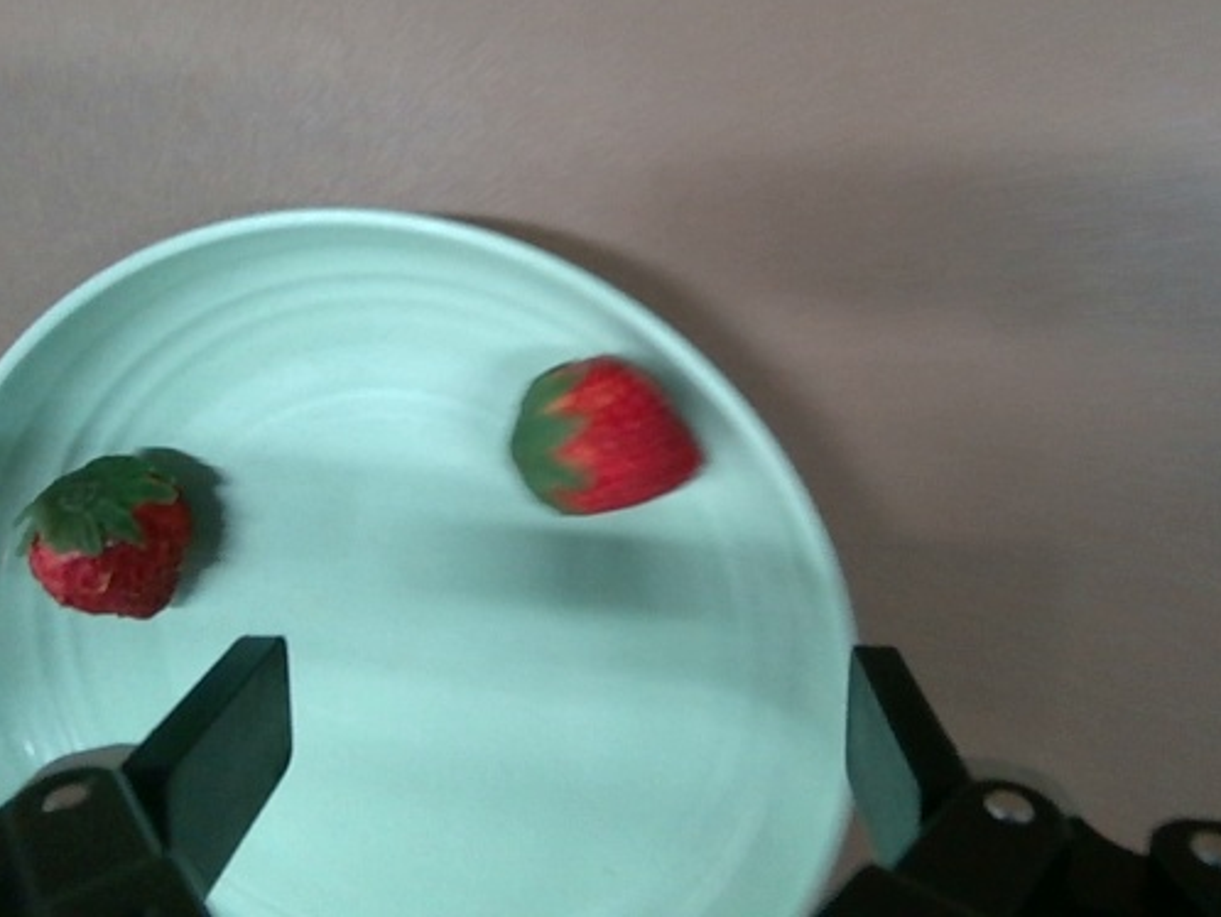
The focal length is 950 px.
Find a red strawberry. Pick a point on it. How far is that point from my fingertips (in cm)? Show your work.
Where the fingertips would meet: pixel (570, 698), depth ~ 16.4 cm
Red strawberry: pixel (604, 445), depth ~ 17.9 cm
Ahead = object depth - fingertip depth = 17.9 - 16.4 = 1.5 cm
Right of the fingertips ~ 0.5 cm
Down from the fingertips ~ -4.2 cm
Straight-line distance = sqrt(ahead**2 + right**2 + down**2) = sqrt(1.5**2 + 0.5**2 + (-4.2)**2) = 4.5 cm
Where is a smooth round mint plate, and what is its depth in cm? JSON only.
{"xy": [565, 714], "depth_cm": 21.1}
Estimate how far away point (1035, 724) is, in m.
0.21
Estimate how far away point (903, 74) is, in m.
0.19
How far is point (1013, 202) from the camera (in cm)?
19.0
